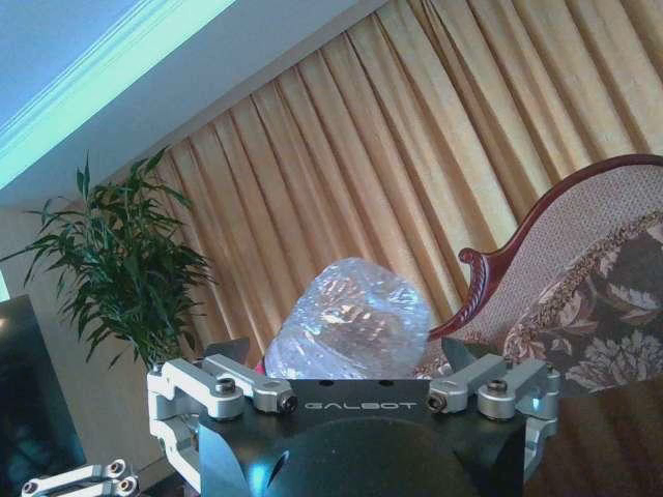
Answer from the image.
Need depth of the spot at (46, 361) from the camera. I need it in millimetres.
~2141 mm
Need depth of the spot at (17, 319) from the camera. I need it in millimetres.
~2150 mm
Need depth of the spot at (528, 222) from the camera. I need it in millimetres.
~1555 mm
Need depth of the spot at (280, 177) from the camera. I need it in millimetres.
~2520 mm
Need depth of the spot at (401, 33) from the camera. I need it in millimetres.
~2191 mm
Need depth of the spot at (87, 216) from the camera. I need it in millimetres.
~2037 mm
